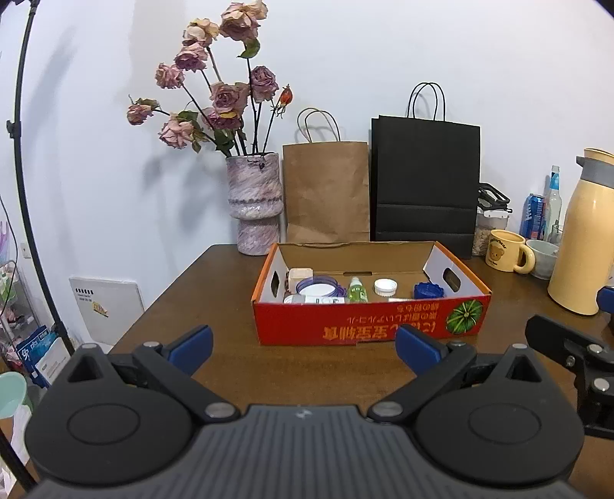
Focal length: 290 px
the brown paper bag seen at (x=326, y=191) or the small green bottle seen at (x=357, y=289) farther away	the brown paper bag
the shallow red cardboard box seen at (x=369, y=326) or the white cap seen at (x=385, y=286) in front	the shallow red cardboard box
the black paper bag seen at (x=426, y=188) depth (from camera)	59.1 centimeters
real distance the yellow mug seen at (x=506, y=250) to the white cap seen at (x=385, y=286)	33.1 centimeters
Euclidean the shallow red cardboard box seen at (x=369, y=326)–the purple-rimmed lid seen at (x=318, y=286)	12.6 centimeters
distance between the spot at pixel (x=341, y=153) and the cream block seen at (x=300, y=275)	31.7 centimeters
farther target (the blue cap seen at (x=429, y=289), the yellow mug seen at (x=506, y=250))	the yellow mug
